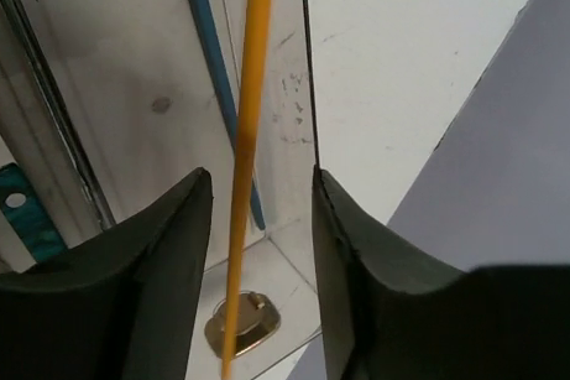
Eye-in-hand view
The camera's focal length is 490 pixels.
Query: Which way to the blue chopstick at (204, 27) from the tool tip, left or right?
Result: left
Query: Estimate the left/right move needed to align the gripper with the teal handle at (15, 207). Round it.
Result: left by 9 cm
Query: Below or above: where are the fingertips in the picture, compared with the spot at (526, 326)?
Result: above
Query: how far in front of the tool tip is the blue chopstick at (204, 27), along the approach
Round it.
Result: 7 cm
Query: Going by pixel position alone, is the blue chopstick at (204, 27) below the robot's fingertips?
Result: no
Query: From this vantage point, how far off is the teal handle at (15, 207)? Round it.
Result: 17 cm
